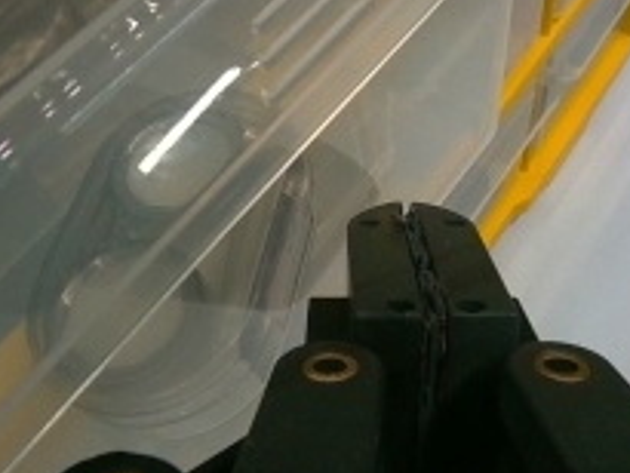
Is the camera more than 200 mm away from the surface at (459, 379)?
No.
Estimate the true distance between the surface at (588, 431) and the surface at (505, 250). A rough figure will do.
31 cm.
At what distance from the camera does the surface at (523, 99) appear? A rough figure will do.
27 cm.
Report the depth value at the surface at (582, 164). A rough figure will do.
38 cm.
